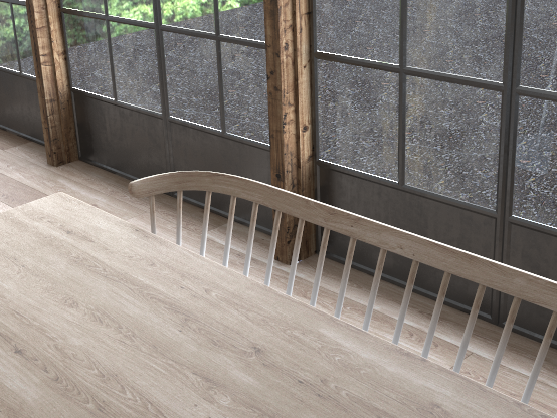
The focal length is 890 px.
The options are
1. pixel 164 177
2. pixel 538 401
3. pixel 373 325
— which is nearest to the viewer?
pixel 164 177

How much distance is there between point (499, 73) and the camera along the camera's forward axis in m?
2.82

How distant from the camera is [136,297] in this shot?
6.05ft

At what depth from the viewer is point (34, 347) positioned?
5.51 feet

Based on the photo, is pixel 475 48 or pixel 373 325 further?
pixel 373 325

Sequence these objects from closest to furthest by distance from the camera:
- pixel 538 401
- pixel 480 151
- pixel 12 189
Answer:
1. pixel 538 401
2. pixel 480 151
3. pixel 12 189

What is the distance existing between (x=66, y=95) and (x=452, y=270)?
10.7 ft

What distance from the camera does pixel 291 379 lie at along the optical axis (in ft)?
5.14

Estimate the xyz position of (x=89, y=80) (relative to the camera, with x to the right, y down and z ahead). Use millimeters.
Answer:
(-979, -665, 4520)

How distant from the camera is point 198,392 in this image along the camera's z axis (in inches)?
60.4

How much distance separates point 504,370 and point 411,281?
3.61ft

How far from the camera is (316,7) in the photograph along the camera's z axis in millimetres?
3262

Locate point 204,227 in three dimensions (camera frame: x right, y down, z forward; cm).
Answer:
(-20, 5, 235)

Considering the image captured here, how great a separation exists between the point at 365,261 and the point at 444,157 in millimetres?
615

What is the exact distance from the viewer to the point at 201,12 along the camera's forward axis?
12.2 ft

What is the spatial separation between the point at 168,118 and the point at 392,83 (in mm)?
1346

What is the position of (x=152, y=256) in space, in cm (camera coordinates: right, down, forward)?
(-29, 11, 202)

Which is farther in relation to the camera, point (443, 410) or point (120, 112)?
point (120, 112)

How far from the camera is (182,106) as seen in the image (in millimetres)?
4023

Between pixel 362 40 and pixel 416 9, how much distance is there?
26 cm

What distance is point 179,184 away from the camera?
235 centimetres

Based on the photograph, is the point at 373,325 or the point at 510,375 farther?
the point at 373,325

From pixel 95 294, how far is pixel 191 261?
240mm
